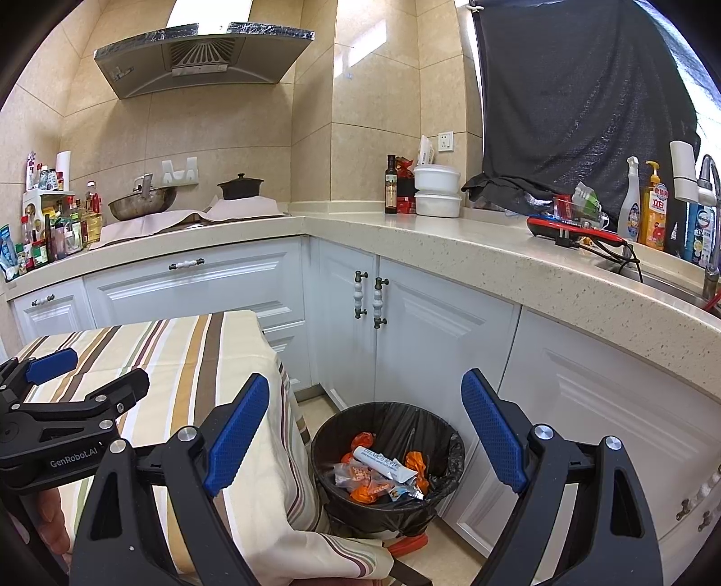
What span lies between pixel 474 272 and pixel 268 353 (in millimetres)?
341

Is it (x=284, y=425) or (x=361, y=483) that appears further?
(x=361, y=483)

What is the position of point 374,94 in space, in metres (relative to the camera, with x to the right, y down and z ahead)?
(0.043, -0.868, 0.912)

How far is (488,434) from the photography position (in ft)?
0.289

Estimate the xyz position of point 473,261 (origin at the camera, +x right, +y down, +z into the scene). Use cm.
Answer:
(15.0, -5.7, 35.8)

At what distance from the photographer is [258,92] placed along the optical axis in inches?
41.48

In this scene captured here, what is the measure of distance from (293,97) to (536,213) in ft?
4.335

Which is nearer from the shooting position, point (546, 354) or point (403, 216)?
point (546, 354)

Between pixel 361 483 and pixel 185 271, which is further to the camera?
pixel 185 271

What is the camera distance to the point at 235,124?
1.063 metres

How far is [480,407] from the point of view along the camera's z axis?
0.098m

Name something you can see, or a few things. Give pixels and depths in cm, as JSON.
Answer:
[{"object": "wok", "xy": [139, 203], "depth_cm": 68.7}, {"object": "red-edged tray", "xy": [567, 227], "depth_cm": 44.4}, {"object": "speckled counter", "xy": [451, 238], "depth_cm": 38.6}, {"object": "black liner", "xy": [444, 440], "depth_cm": 47.3}, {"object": "white tube", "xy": [382, 464], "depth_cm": 46.1}, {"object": "striped table", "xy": [180, 360], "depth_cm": 37.8}]

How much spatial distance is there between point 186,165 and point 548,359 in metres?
1.437

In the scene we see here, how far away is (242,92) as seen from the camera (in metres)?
1.007

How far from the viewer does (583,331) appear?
0.257 m

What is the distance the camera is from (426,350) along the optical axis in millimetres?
526

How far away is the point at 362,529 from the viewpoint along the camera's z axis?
384 mm

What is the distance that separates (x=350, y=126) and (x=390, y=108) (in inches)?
8.99
